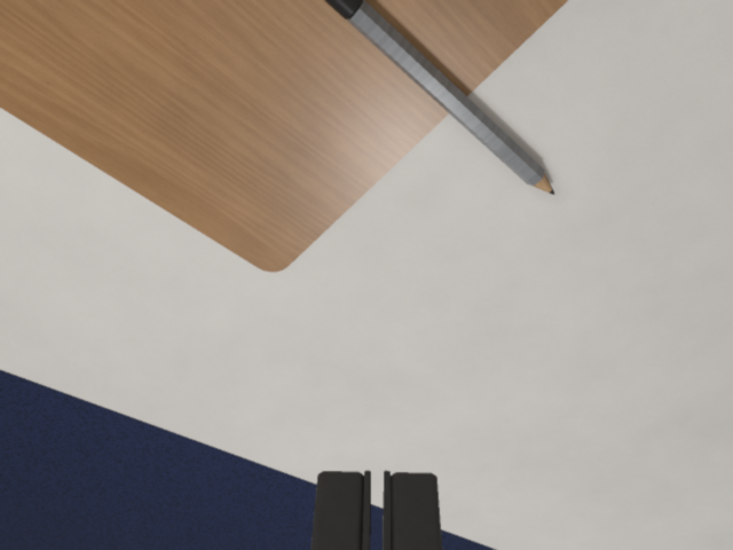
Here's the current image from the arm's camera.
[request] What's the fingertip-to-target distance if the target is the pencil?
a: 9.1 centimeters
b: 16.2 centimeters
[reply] b: 16.2 centimeters
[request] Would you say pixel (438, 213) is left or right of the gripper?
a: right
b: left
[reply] a: right
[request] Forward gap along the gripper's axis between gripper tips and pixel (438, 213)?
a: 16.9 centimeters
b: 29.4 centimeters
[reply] a: 16.9 centimeters
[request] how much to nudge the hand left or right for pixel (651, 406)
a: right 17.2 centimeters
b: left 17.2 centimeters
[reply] a: right 17.2 centimeters
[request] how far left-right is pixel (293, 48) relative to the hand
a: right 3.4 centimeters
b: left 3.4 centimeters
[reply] b: left 3.4 centimeters
